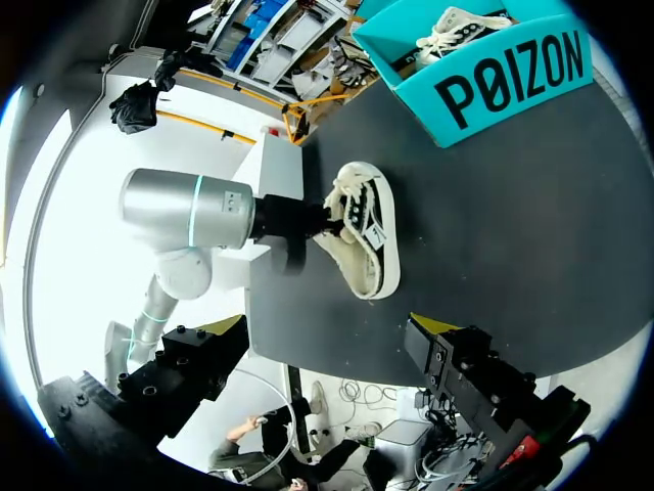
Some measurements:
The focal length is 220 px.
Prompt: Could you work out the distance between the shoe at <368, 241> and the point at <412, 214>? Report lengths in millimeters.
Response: Roughly 93 mm in a straight line.

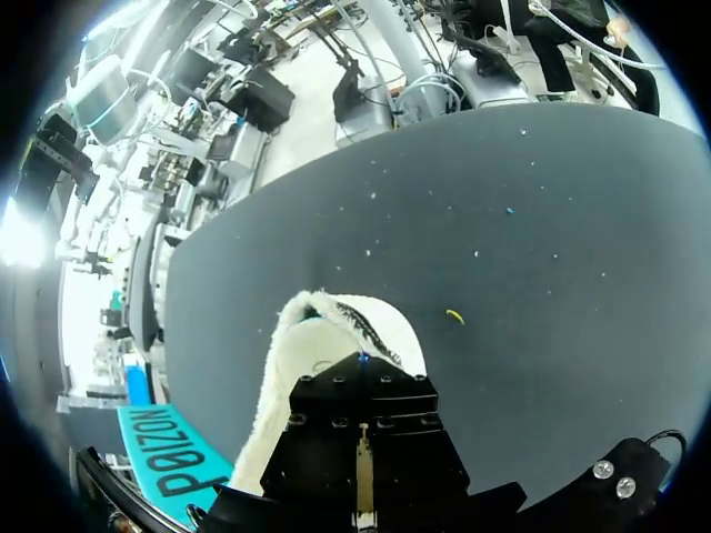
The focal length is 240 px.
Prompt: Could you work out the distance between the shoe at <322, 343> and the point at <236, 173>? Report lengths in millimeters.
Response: Roughly 1944 mm in a straight line.

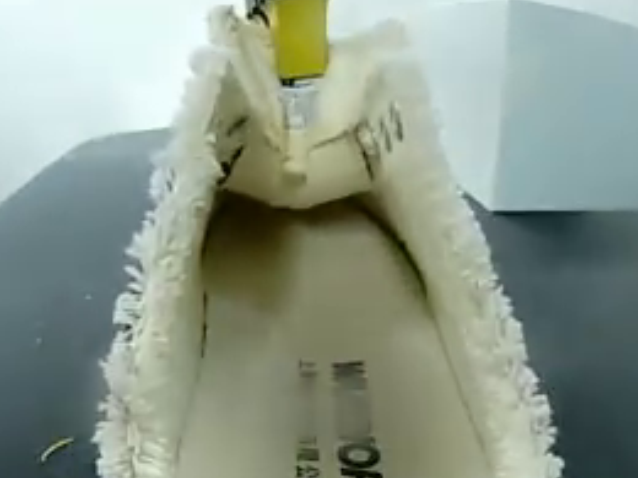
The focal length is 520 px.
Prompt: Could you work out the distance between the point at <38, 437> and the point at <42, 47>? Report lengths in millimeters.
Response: Roughly 1541 mm in a straight line.

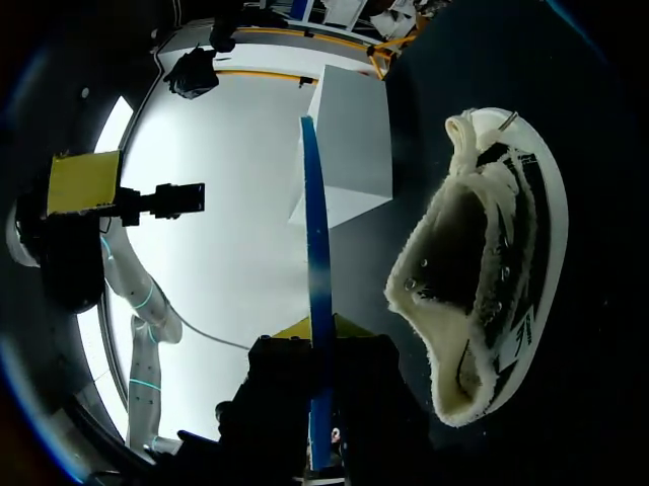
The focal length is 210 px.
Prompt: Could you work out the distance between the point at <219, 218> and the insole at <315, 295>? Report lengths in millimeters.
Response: Roughly 1536 mm in a straight line.

